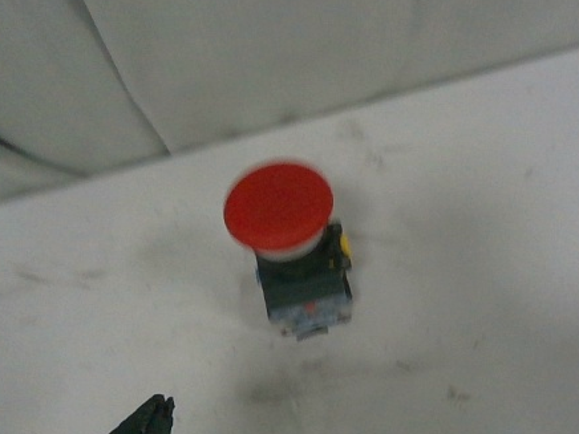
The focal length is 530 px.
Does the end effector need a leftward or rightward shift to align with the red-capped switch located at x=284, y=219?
Left.
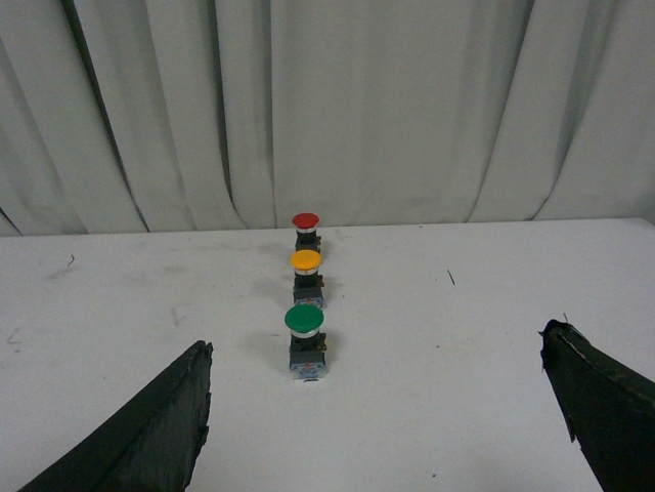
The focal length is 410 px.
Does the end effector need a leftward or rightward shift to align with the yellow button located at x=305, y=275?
Left.
